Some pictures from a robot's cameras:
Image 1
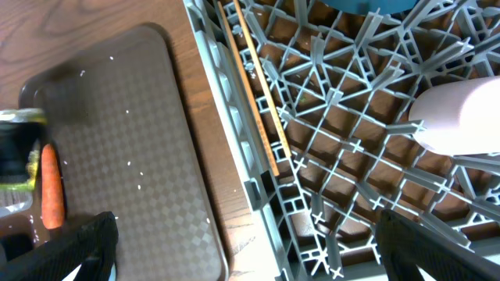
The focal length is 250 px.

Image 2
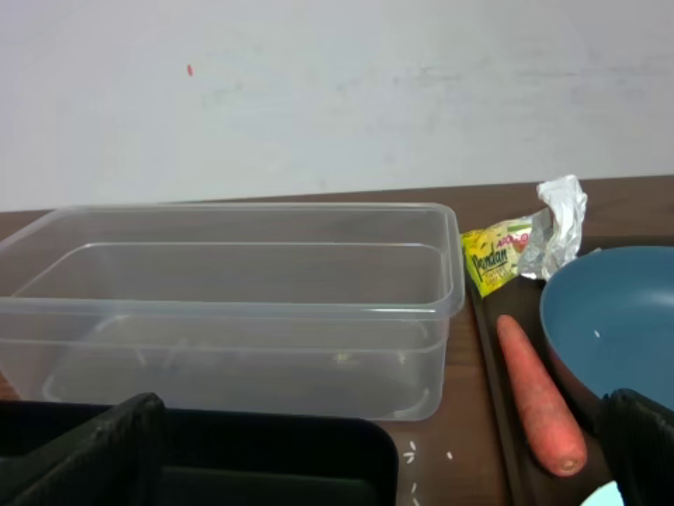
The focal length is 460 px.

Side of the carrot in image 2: right.
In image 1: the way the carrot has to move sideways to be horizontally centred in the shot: right.
